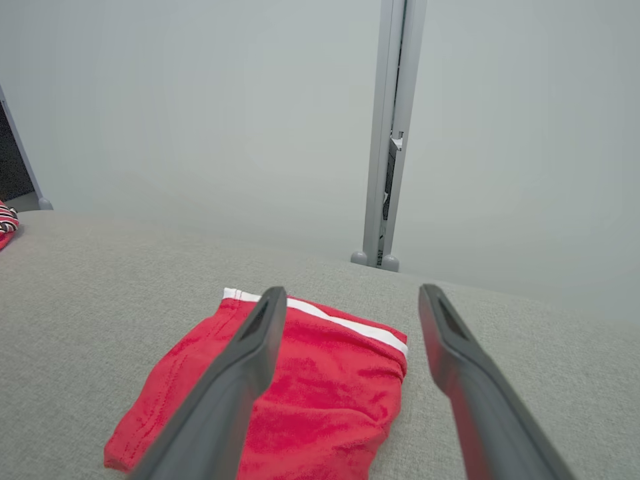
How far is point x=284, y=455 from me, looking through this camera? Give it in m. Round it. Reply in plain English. The depth of point x=284, y=455 is 0.18 metres.
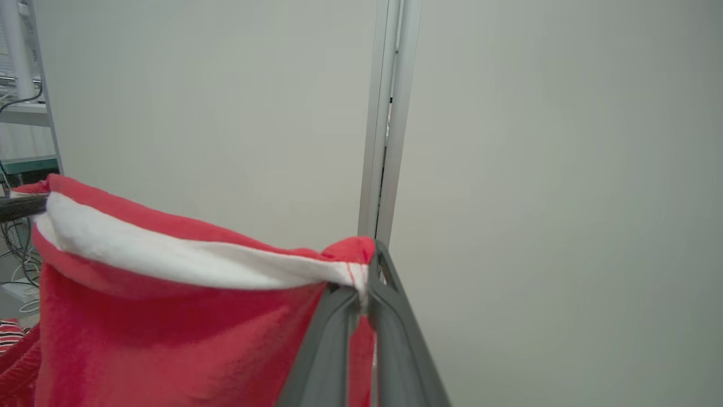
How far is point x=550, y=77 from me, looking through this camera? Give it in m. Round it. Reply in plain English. The depth of point x=550, y=77 is 0.37 metres.
